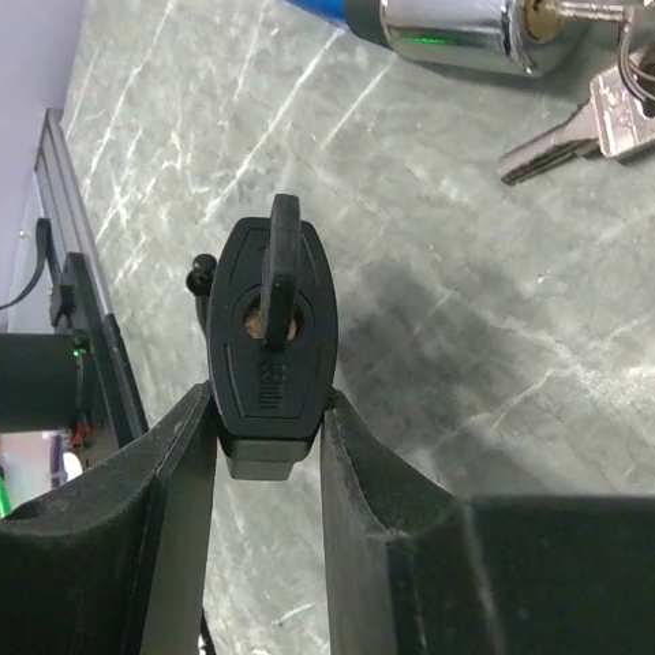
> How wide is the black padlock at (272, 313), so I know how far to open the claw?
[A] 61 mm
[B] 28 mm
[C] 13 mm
B
